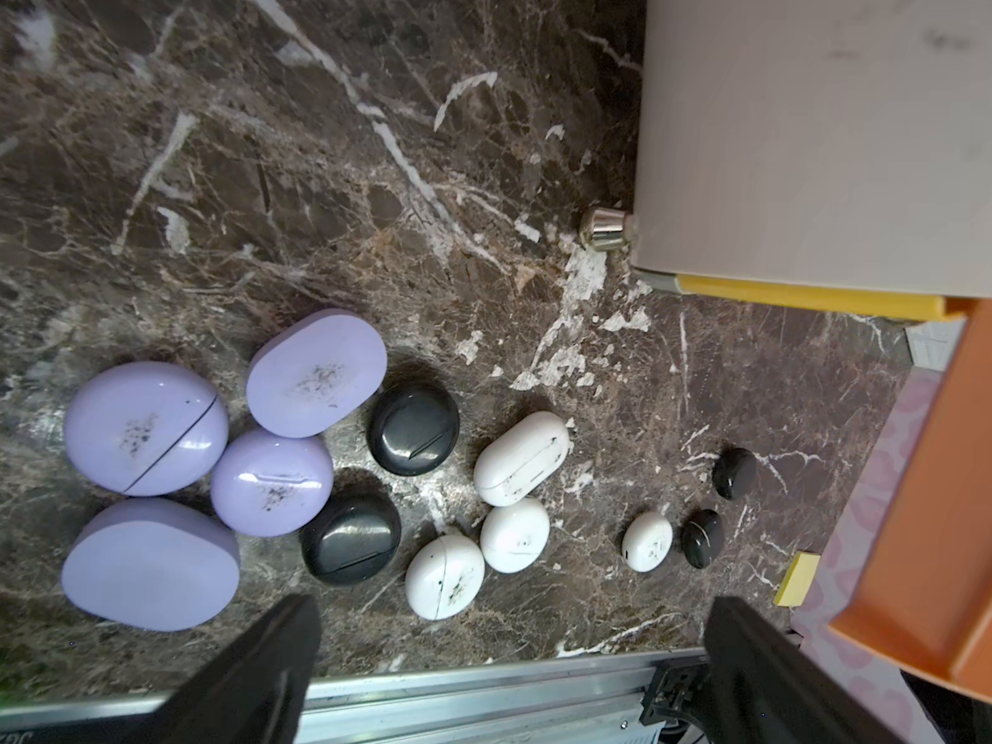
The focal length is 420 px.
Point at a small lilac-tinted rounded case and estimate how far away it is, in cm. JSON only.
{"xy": [144, 427], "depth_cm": 15.6}
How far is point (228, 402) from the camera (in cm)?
18.7
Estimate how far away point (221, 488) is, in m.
0.177
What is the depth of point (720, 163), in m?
0.146
